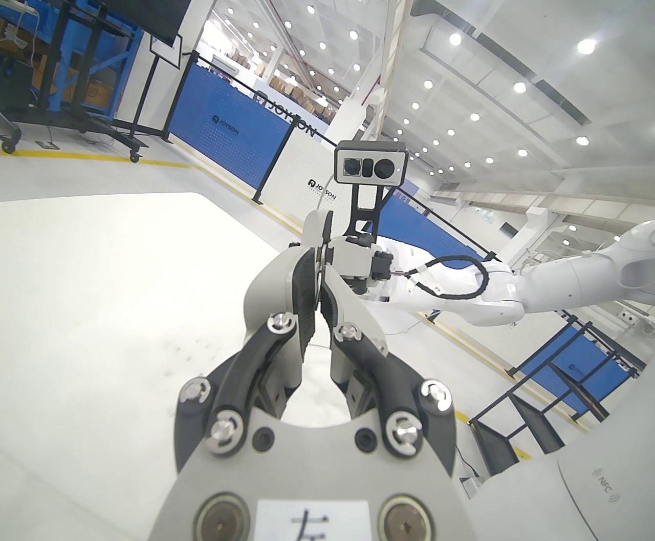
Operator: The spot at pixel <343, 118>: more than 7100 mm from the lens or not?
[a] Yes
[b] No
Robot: [b] No
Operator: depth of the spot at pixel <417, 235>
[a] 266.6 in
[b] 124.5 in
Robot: [b] 124.5 in
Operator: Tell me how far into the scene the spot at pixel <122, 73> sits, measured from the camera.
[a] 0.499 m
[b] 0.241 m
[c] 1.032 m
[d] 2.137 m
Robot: [d] 2.137 m
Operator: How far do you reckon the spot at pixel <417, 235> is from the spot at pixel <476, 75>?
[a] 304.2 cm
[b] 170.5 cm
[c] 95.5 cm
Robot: [a] 304.2 cm
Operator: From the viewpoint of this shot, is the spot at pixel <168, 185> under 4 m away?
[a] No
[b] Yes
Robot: [b] Yes
